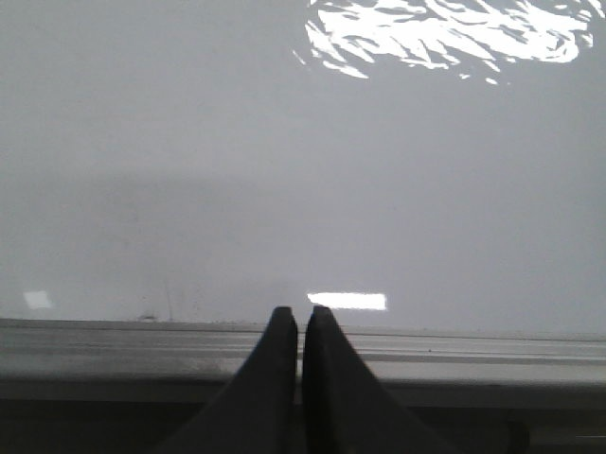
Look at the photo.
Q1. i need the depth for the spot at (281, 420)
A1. about 6.8 centimetres

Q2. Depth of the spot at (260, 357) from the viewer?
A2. about 8.6 centimetres

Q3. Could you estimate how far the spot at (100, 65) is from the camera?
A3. about 17.7 centimetres

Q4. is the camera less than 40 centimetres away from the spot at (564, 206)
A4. yes

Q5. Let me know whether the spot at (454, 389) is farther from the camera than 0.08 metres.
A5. yes

